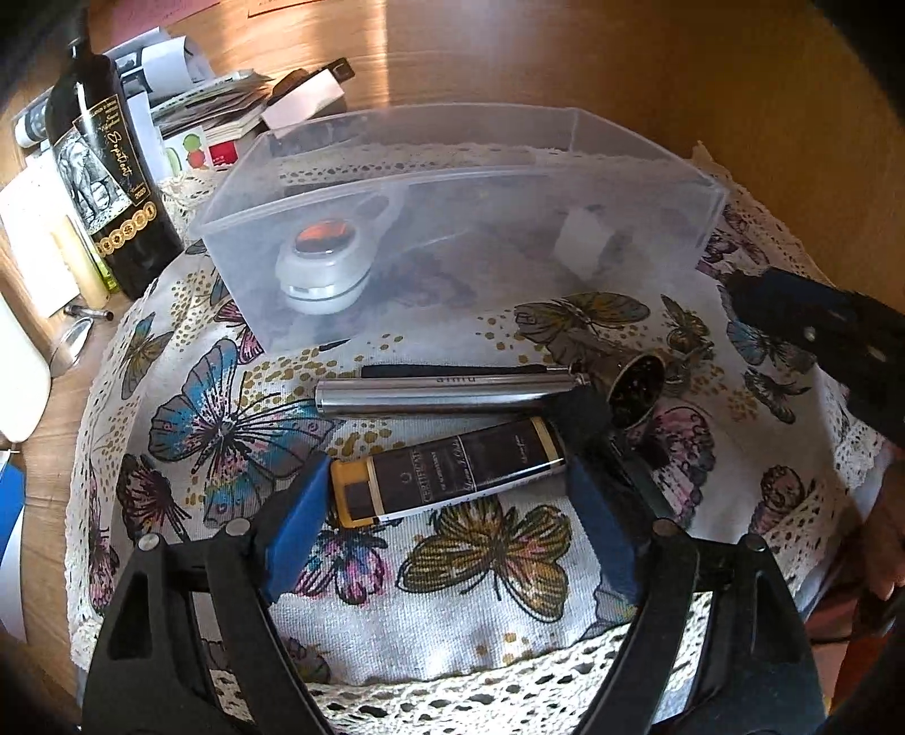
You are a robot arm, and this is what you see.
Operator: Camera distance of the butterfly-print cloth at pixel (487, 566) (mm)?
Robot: Approximately 95mm.
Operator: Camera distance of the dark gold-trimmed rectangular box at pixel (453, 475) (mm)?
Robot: Approximately 105mm.
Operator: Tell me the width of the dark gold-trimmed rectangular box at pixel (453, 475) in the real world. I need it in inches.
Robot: Around 0.8in, I'd say.
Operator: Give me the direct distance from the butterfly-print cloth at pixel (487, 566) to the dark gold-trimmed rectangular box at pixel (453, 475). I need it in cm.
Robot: Around 3.1cm, point to point.
